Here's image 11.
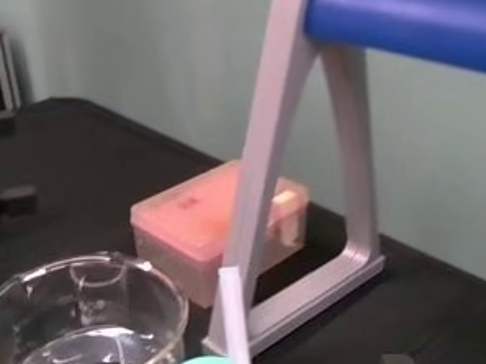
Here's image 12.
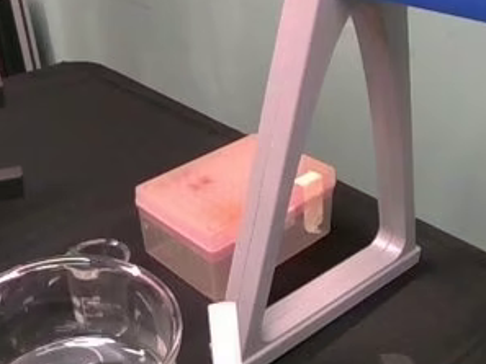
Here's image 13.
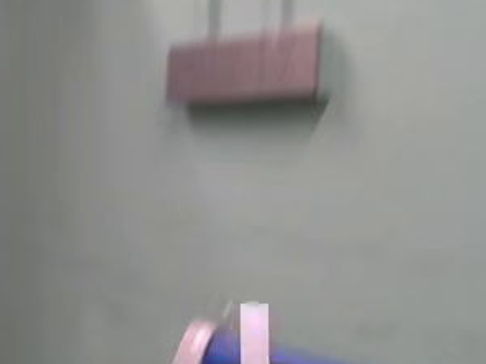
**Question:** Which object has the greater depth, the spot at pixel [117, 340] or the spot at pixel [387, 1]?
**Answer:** The spot at pixel [117, 340].

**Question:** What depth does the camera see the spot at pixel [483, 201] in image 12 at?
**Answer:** 77.3 centimetres.

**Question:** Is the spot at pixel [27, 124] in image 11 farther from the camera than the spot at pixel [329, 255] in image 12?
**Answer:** Yes.

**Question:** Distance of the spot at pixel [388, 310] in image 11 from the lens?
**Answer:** 46.2 centimetres.

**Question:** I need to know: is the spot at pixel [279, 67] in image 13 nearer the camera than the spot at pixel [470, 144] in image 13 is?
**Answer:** No.

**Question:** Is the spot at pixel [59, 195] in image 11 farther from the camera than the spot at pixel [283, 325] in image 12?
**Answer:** Yes.

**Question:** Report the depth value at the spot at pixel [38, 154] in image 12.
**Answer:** 59.8 centimetres.

